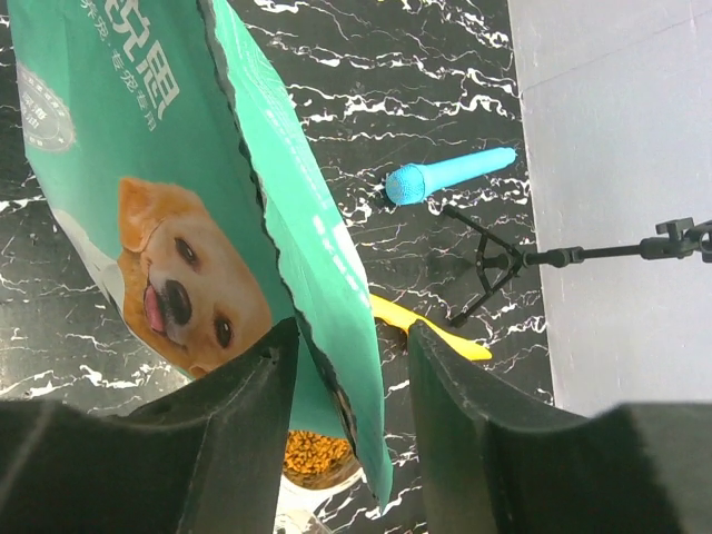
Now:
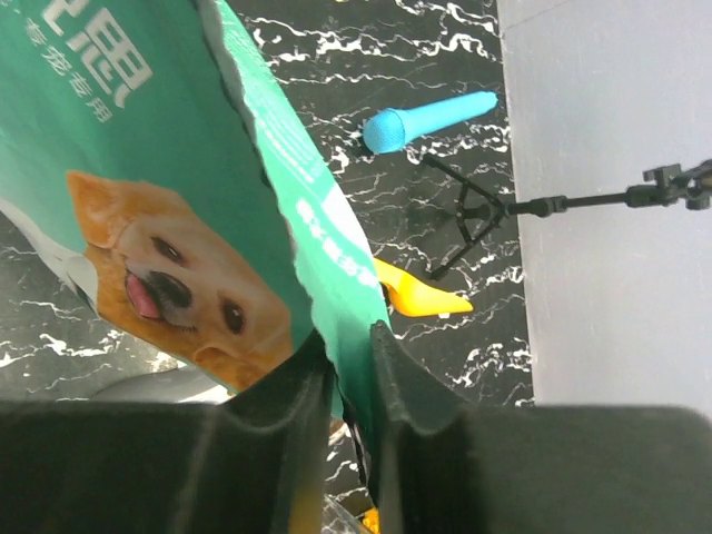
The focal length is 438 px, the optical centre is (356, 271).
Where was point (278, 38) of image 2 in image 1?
[309, 101]
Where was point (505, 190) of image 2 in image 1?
[526, 241]
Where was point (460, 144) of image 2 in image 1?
[480, 196]
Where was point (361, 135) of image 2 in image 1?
[383, 187]
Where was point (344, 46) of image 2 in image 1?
[369, 107]
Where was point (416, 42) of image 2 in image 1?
[438, 103]
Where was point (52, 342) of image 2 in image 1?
[90, 373]
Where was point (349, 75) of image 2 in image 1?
[374, 133]
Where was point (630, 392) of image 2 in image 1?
hidden
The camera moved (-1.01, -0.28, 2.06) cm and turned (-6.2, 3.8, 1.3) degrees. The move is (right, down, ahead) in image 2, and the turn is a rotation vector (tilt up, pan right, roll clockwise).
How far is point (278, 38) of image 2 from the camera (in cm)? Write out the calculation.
Same point in image 1: (309, 101)
Lens distortion: small
With the camera's turn undone = (309, 101) rotated by (6.2, -3.8, -1.3) degrees = (272, 43)
Shift in x = 272 − 278 = -6 px, too small to triangulate
Estimated depth ≈ 45.9 cm
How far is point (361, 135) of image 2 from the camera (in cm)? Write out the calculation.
Same point in image 1: (383, 187)
Lens distortion: small
With the camera's turn undone = (383, 187) rotated by (6.2, -3.8, -1.3) degrees = (352, 137)
Shift in x = 352 − 361 = -9 px, too small to triangulate
Estimated depth ≈ 52.1 cm
